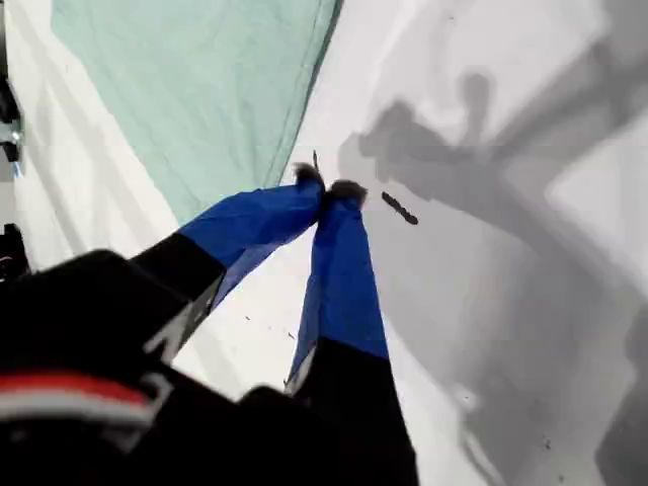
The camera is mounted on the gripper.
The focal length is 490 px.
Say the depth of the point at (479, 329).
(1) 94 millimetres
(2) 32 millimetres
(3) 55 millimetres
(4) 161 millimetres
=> 4
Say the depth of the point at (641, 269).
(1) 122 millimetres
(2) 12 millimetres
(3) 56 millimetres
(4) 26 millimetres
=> 1
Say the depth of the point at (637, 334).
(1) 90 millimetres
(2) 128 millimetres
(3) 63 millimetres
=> 2
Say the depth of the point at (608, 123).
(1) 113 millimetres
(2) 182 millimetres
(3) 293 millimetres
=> 1
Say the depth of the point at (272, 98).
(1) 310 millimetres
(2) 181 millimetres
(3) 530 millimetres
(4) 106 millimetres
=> 2
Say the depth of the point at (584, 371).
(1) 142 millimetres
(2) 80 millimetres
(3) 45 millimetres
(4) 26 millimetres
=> 1
